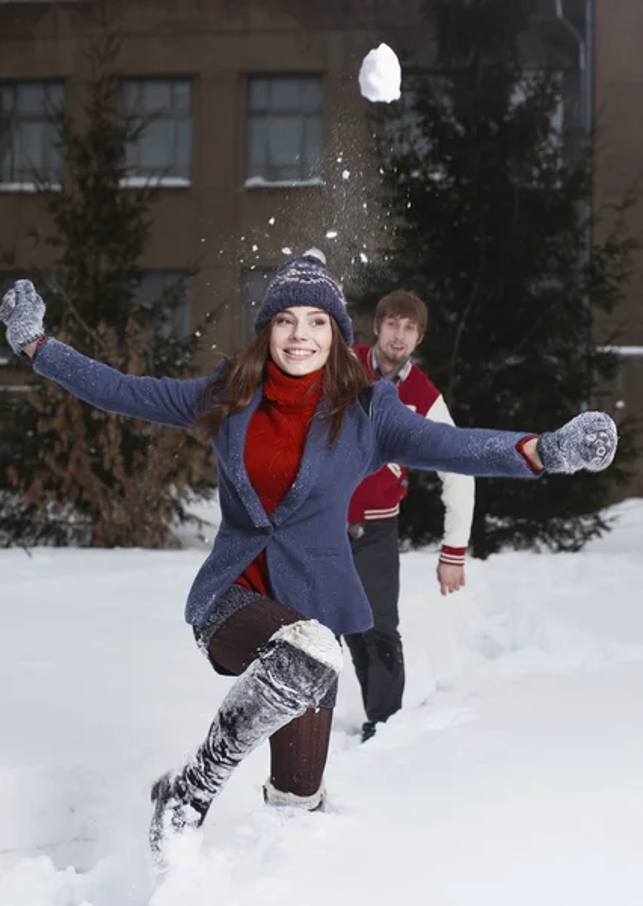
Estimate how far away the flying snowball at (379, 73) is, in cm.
736.9
